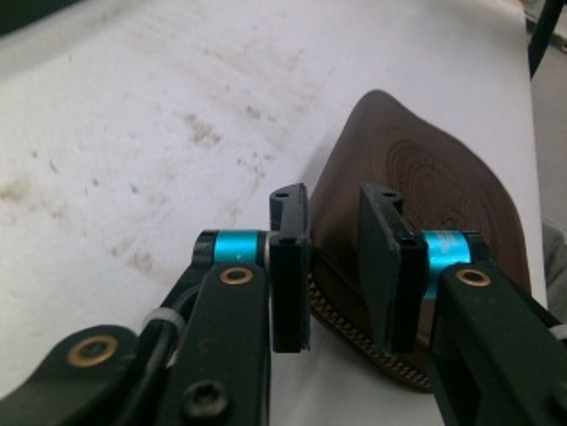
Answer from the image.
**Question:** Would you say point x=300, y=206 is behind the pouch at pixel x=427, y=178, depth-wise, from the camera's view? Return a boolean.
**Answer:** false

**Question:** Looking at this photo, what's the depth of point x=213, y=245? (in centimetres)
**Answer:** Its depth is about 8.7 cm.

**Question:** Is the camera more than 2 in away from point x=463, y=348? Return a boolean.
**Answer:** true

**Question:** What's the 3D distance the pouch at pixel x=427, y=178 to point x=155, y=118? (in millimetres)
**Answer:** Around 128 mm.

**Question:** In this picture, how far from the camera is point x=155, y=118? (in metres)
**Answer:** Roughly 0.175 m from the viewpoint.

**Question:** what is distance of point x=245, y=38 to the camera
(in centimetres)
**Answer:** That's 23.3 cm.

